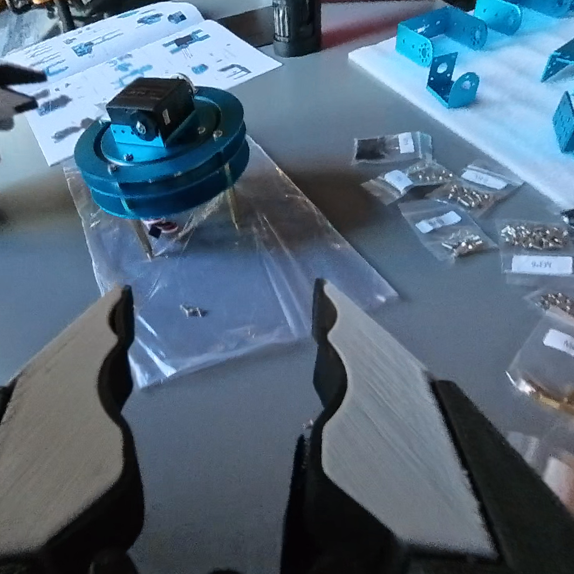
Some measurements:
estimated depth of the surface at (152, 242) - 0.33 m
distance camera to the surface at (154, 521) - 0.19 m
camera depth of the surface at (334, 327) - 0.11 m
camera range to the surface at (36, 393) - 0.08 m
nearer item, the surface at (266, 429) vs the surface at (299, 114) - the surface at (266, 429)
